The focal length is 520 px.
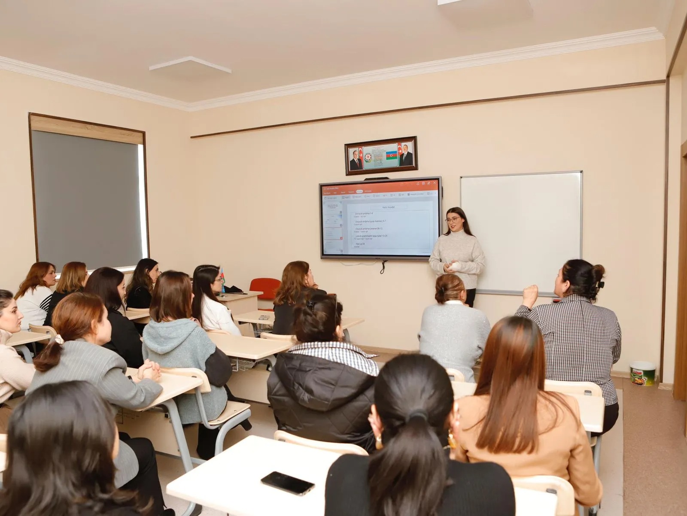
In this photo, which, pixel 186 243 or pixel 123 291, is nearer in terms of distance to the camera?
pixel 123 291

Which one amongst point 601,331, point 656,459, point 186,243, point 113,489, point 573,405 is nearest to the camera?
point 113,489

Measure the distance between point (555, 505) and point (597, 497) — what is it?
1.36 ft

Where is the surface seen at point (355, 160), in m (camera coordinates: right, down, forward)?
(0.13, -1.07, 5.70)

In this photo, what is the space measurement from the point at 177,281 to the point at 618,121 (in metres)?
3.94

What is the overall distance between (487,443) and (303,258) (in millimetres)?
4781

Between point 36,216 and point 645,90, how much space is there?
19.1ft

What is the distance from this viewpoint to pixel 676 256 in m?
4.34

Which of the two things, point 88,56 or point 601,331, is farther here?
point 88,56

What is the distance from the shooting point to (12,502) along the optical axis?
1047 mm

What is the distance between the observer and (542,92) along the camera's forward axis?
477 cm

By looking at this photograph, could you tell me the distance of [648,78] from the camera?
4.38 m

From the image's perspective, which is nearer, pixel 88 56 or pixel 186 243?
pixel 88 56

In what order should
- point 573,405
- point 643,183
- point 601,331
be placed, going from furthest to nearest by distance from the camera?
point 643,183 → point 601,331 → point 573,405

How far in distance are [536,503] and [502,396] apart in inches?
12.0

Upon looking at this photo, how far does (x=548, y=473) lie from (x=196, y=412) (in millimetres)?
1814

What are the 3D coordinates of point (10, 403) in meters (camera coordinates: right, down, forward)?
(-2.06, 0.90, 3.21)

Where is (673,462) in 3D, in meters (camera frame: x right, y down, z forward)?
(1.93, 1.20, 3.04)

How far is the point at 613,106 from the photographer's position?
4.54 meters

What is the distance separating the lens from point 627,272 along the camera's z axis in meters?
4.57

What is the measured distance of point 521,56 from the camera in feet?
15.8

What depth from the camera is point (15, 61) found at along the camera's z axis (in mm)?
4977

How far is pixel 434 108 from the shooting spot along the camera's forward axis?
5.27 meters
